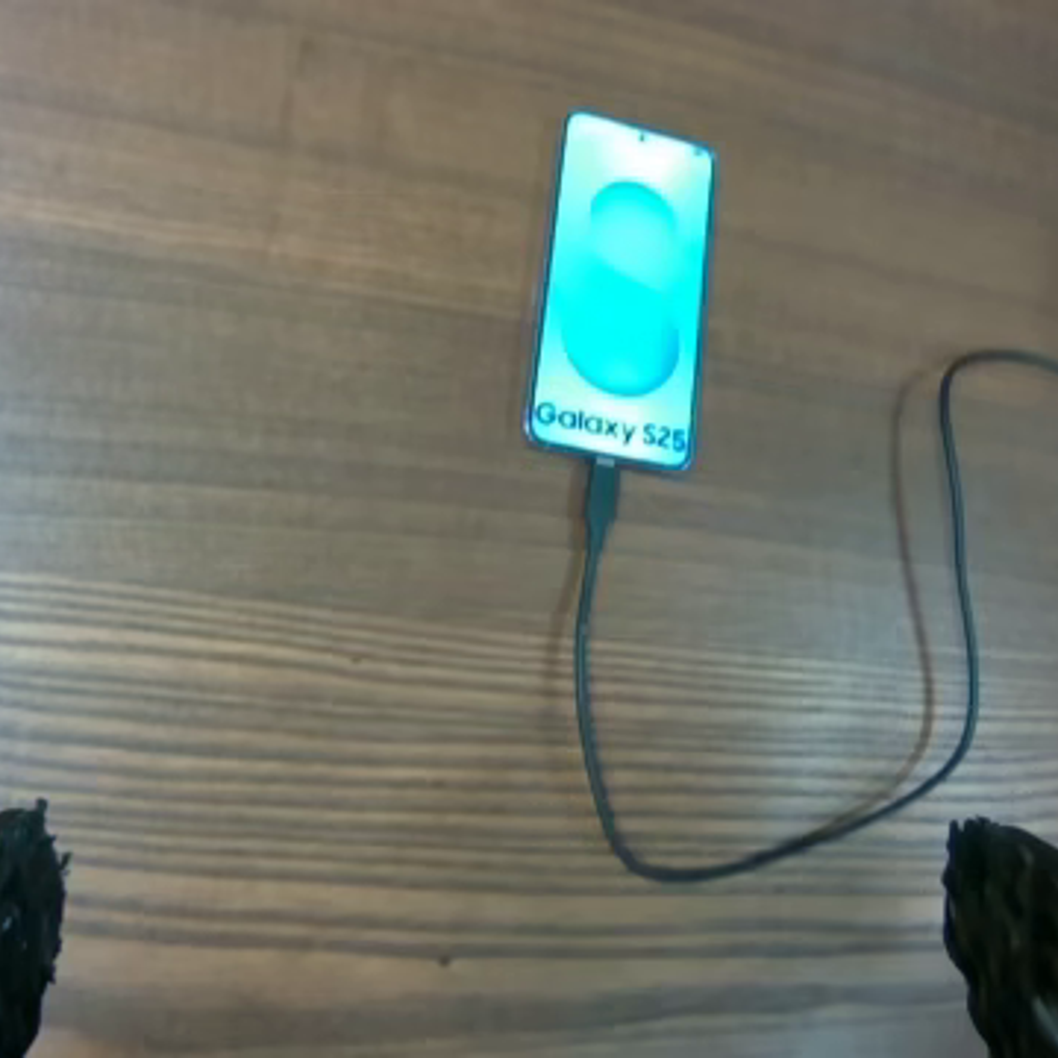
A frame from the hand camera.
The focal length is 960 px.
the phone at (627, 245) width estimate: 0.069 m.
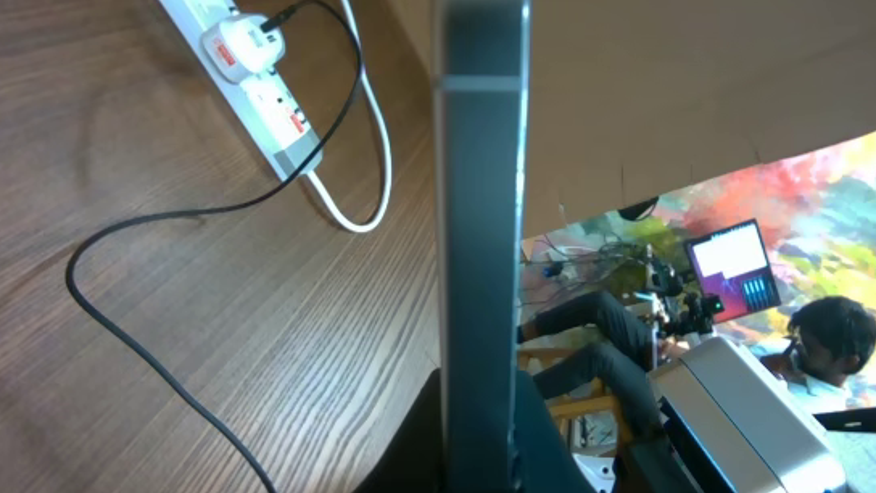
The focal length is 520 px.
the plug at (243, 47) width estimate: 0.050 m.
